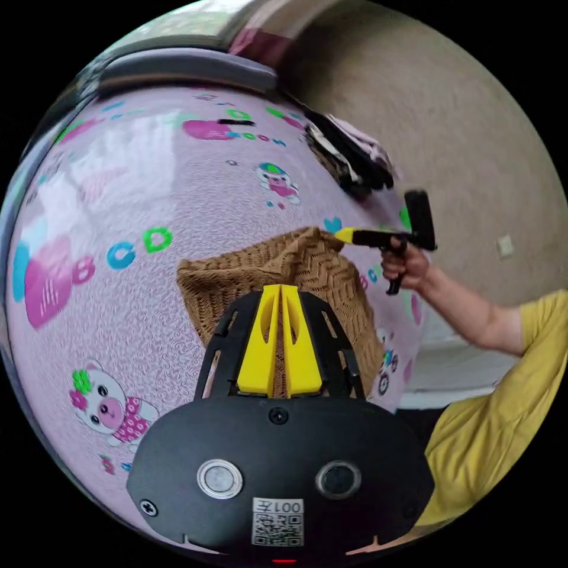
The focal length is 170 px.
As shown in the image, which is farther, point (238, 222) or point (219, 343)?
point (238, 222)

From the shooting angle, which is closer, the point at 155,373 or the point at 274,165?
the point at 155,373

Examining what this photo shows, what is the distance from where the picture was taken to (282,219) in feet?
1.00

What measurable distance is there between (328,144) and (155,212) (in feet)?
1.89

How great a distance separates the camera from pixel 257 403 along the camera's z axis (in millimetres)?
50

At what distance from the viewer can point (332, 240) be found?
0.31 m

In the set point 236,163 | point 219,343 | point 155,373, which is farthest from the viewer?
point 236,163

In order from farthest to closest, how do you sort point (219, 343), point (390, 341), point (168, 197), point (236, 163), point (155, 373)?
point (390, 341) → point (236, 163) → point (168, 197) → point (155, 373) → point (219, 343)

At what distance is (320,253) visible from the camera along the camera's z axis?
0.949 ft

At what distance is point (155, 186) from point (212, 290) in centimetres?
21.3

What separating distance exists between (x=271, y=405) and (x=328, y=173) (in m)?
0.67

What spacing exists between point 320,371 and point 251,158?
0.44 meters

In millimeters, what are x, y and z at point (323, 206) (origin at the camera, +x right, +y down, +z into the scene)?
(97, -219, 401)

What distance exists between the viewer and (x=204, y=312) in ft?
0.54

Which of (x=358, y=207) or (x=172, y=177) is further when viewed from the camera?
(x=358, y=207)

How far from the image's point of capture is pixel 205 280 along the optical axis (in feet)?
0.54

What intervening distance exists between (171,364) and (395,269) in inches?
13.79

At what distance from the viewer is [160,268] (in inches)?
6.78

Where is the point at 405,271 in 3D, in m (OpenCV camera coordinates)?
(0.209, -0.032, 0.248)

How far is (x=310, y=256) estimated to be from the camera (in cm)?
27.3

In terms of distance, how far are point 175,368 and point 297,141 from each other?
0.75 m

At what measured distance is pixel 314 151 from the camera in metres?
0.50

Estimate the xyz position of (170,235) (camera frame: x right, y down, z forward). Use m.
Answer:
(-0.158, -0.074, 0.188)
